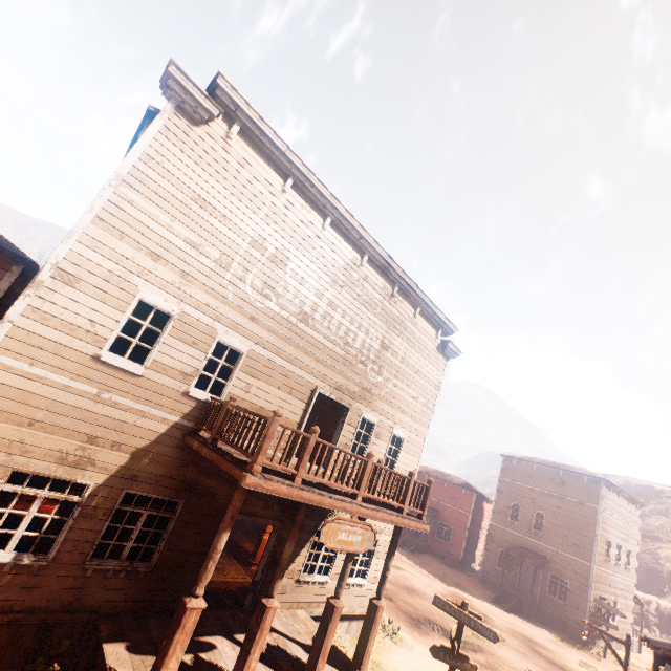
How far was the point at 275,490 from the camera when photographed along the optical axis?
5.97 meters

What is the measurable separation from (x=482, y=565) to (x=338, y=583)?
29.0 metres

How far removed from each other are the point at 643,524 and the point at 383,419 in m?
62.5

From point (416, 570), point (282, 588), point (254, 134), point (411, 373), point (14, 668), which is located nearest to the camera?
point (14, 668)

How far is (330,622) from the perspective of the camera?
7.52 metres

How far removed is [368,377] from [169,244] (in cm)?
773

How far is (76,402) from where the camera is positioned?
22.0 feet

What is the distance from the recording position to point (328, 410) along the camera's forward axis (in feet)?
41.2

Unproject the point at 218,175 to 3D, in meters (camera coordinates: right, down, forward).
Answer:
(-2.99, -4.10, 8.59)

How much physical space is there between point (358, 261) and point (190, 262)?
582 centimetres

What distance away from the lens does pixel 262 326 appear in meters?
9.45

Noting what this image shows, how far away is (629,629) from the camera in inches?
1034

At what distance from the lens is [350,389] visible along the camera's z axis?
11727mm

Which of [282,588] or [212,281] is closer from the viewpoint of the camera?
[212,281]

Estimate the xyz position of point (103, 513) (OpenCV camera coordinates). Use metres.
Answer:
(-4.86, 3.72, 7.02)

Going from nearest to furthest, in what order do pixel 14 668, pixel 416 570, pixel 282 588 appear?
pixel 14 668, pixel 282 588, pixel 416 570

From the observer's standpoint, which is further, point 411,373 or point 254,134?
point 411,373

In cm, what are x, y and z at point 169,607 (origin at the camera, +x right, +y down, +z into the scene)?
(-390, 639, 788)

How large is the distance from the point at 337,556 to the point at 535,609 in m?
23.7

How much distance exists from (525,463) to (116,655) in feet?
109

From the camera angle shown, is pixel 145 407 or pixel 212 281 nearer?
pixel 145 407

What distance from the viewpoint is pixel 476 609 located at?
2130cm

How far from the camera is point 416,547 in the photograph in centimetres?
3120
